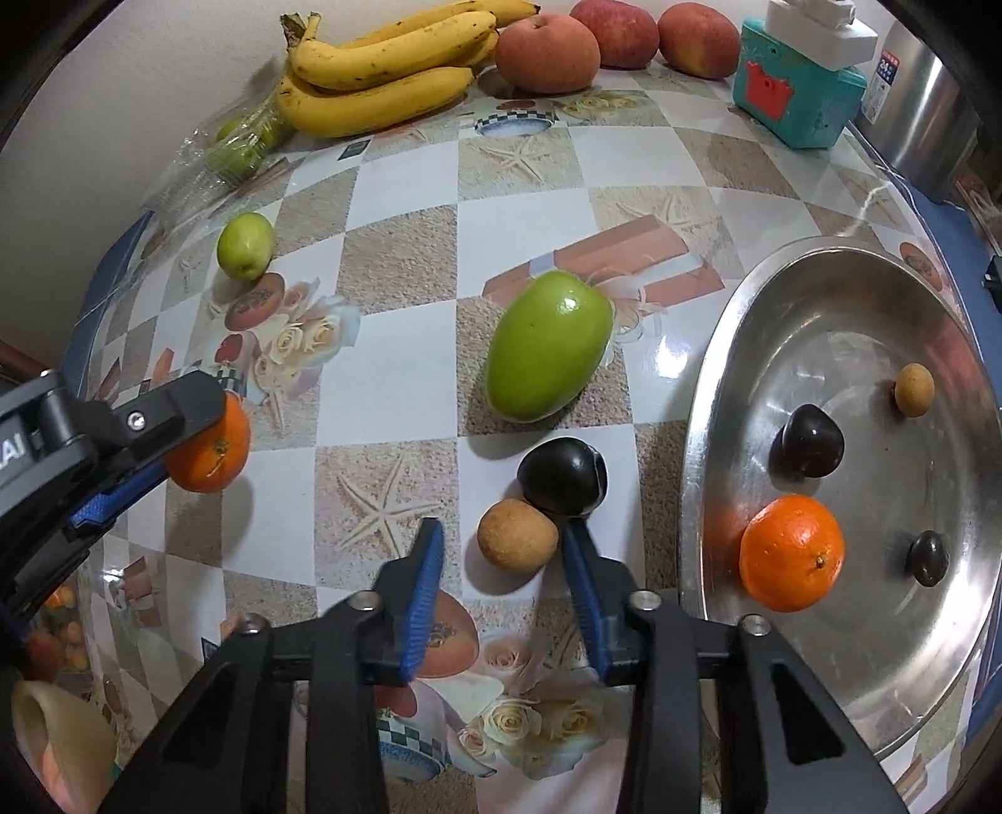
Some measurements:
Input: If a plate must go to the left of both the small green fruit at pixel <245, 245> and the large green fruit at pixel <548, 353> in the image, which one must it go beside, the large green fruit at pixel <548, 353> or the small green fruit at pixel <245, 245>? Answer in JSON.
Output: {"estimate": "the small green fruit"}
Input: If someone said the small green fruit at pixel <245, 245> is to the right of the large green fruit at pixel <548, 353> in this photo, would they be right? Answer in JSON.
Output: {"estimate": "no"}
Input: If this image were a map with north pointing up, which of the small brown fruit at pixel <518, 533> or the large green fruit at pixel <548, 353> would lie further north? Answer in JSON.
Output: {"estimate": "the large green fruit"}
